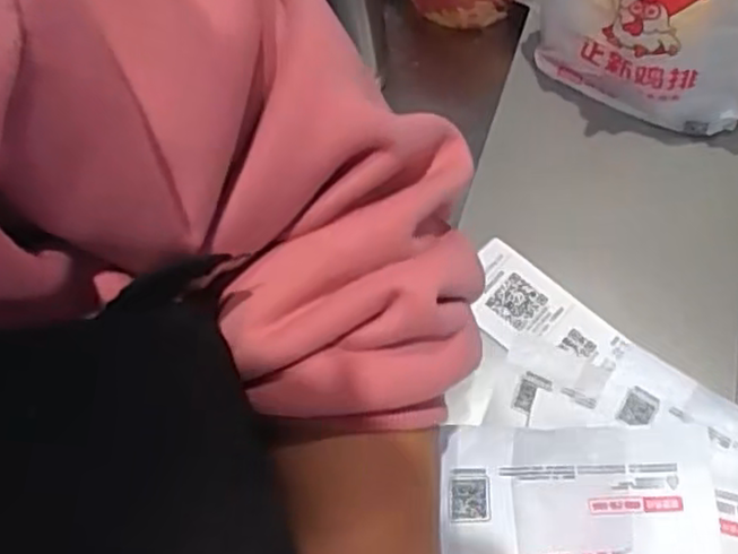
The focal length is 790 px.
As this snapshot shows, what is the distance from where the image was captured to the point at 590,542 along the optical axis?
37.3 centimetres

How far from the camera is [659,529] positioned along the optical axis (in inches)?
14.89

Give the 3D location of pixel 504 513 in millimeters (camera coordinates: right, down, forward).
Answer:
(65, 110, 370)

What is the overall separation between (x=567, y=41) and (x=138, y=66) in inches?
15.75

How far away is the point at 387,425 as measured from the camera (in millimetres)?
274

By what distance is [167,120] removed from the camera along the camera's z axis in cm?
21.5

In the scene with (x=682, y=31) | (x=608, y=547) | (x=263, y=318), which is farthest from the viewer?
(x=682, y=31)

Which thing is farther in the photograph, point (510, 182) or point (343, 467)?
point (510, 182)

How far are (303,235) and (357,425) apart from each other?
66 mm

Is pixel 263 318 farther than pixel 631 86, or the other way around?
pixel 631 86

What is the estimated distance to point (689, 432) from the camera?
39.3 centimetres

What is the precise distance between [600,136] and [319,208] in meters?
0.346

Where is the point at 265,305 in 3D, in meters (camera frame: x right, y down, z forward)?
(-0.032, 0.009, 0.266)

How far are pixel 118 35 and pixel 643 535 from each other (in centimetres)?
32.0

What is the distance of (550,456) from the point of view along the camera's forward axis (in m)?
0.383

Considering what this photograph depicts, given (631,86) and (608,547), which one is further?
(631,86)

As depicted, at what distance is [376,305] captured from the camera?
0.829ft

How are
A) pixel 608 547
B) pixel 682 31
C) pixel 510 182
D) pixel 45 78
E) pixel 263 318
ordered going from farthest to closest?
pixel 510 182
pixel 682 31
pixel 608 547
pixel 263 318
pixel 45 78

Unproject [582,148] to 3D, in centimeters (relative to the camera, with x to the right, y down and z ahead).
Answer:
(15.4, -9.2, 54.9)

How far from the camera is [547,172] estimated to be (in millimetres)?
560

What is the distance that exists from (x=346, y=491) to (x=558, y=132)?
14.20 inches

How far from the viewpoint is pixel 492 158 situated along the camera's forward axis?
1.876 feet

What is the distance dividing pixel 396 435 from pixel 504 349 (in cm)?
21.1
